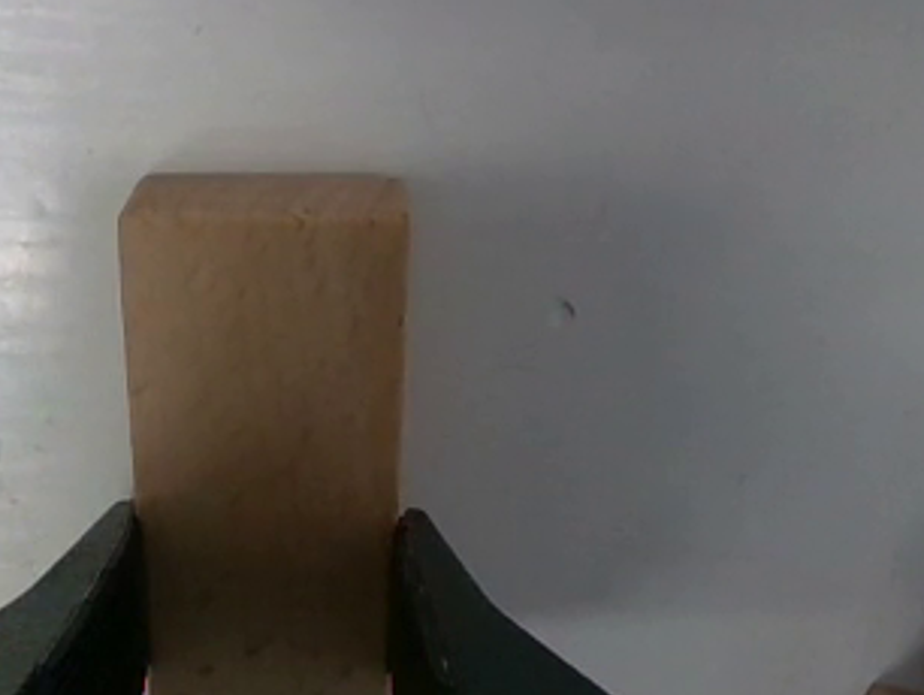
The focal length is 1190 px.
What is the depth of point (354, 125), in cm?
13.2
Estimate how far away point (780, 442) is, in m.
0.15
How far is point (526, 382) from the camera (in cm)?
14.6
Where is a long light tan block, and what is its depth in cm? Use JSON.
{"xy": [258, 282], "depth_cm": 12.3}
